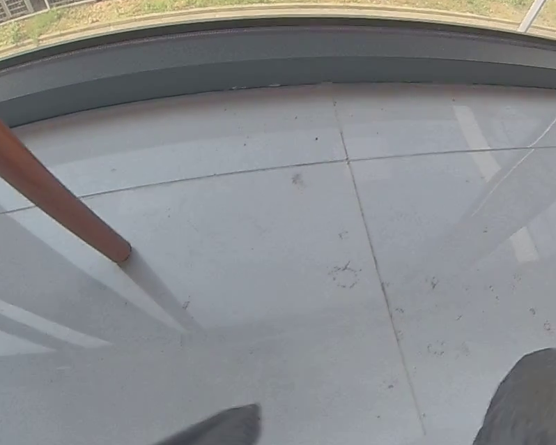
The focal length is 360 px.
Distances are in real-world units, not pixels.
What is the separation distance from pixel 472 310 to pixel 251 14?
51.0cm

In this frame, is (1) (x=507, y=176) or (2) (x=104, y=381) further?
(1) (x=507, y=176)

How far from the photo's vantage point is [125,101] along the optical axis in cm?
50.6

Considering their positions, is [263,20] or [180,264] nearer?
[180,264]

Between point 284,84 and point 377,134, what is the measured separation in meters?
0.155

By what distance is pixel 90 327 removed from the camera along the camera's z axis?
385 millimetres

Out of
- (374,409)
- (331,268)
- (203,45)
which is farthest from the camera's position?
(203,45)

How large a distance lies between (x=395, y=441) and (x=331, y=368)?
100 millimetres

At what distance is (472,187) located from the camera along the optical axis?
17.49 inches

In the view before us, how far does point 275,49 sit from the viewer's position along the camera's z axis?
0.486m

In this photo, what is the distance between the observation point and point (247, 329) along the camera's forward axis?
378mm

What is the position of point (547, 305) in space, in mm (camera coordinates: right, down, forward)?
(332, 108, 364)

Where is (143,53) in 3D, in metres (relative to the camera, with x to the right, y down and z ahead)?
(-0.193, -0.226, 0.485)

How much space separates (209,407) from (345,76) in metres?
0.462

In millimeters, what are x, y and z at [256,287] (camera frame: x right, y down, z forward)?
(-24, 69, 397)

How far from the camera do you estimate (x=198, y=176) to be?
0.460 m

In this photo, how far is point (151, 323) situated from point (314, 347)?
6.83 inches

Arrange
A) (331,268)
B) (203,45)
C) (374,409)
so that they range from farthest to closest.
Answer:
(203,45)
(331,268)
(374,409)

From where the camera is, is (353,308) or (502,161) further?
(502,161)

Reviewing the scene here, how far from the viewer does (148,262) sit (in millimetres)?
414

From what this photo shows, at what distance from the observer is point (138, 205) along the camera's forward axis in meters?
0.446

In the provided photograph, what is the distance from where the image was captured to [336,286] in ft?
1.292

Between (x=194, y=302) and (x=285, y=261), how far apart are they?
0.350 ft
